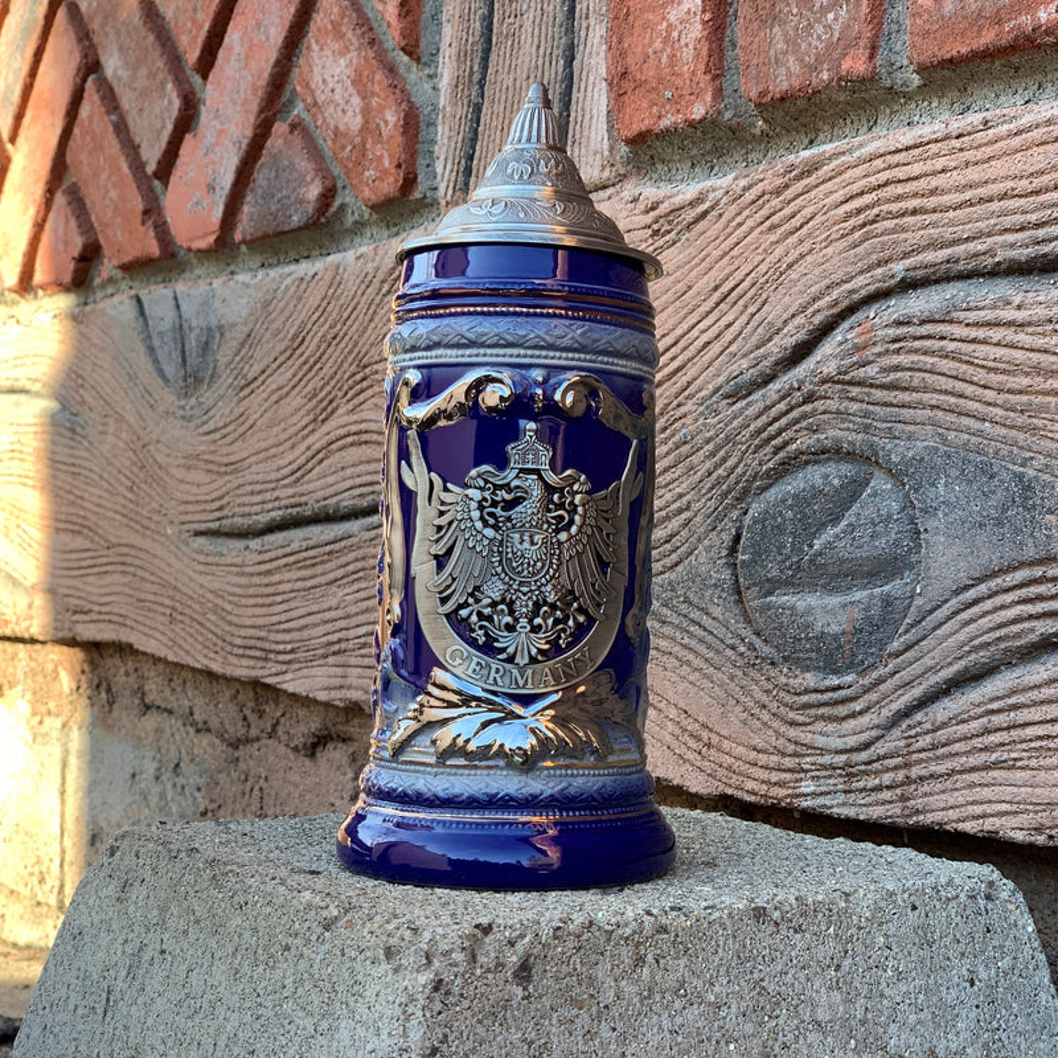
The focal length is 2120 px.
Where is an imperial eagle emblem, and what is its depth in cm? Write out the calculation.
Location: (520, 565)
Edges: (523, 427), (525, 692)
Apparent span = sqrt((525 - 523)^2 + (692 - 427)^2) = 265 px
Actual span: about 7.8 cm
Depth = focal length * actual span / apparent span = 2120 * 7.8 / 265 = 62.4 cm
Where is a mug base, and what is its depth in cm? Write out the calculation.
Location: (504, 849)
Edges: (337, 844), (673, 852)
Apparent span = sqrt((673 - 337)^2 + (852 - 844)^2) = 336 px
Actual span: about 9.7 cm
Depth = focal length * actual span / apparent span = 2120 * 9.7 / 336 = 61.2 cm
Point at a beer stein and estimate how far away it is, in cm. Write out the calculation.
Location: (517, 548)
Edges: (504, 885), (537, 85)
Apparent span = sqrt((537 - 504)^2 + (885 - 85)^2) = 801 px
Actual span: about 23.7 cm
Depth = focal length * actual span / apparent span = 2120 * 23.7 / 801 = 62.7 cm
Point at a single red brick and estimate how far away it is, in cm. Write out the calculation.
Location: (115, 181)
Edges: (89, 81), (142, 263)
Apparent span = sqrt((142 - 89)^2 + (263 - 81)^2) = 190 px
Actual span: about 9.8 cm
Depth = focal length * actual span / apparent span = 2120 * 9.8 / 190 = 109.3 cm
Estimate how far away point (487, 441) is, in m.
0.62
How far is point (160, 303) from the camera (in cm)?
107.0
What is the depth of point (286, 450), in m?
0.98
